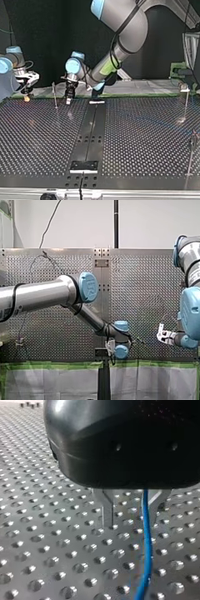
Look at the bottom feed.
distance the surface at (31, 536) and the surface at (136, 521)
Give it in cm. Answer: 8.5 cm
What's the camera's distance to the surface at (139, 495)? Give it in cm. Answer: 25.0 cm
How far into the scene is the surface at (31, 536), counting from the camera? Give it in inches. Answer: 7.4 in
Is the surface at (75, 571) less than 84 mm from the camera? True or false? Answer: false
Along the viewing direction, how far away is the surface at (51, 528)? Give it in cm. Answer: 19.9 cm
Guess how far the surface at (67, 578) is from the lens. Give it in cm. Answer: 15.3 cm
